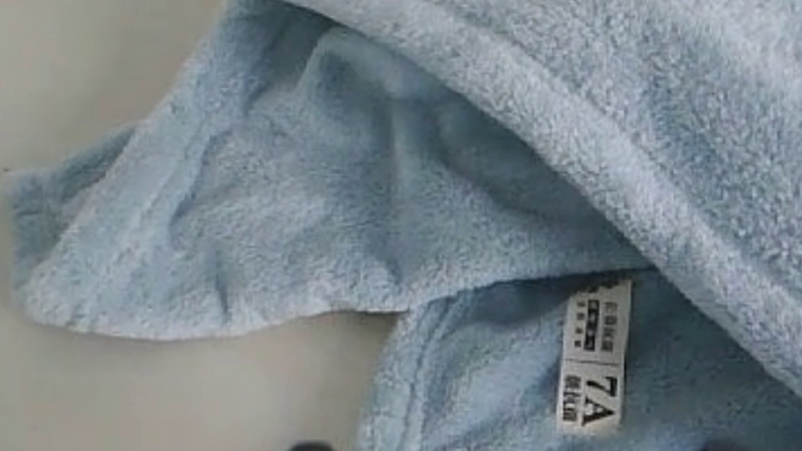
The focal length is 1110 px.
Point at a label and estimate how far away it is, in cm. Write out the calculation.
Position in the image: (600, 312)
Edge pixels: (587, 434), (599, 284)
Size in the image = √((599 − 587)² + (434 − 284)²) = 150 px
Real size ≈ 4.9 cm
Depth = focal length × real size / size in the image = 1110 × 4.9 / 150 = 36.3 cm
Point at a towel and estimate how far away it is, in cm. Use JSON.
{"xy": [670, 131], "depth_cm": 34.0}
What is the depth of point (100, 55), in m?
0.476
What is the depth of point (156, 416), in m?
0.379
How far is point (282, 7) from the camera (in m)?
0.434
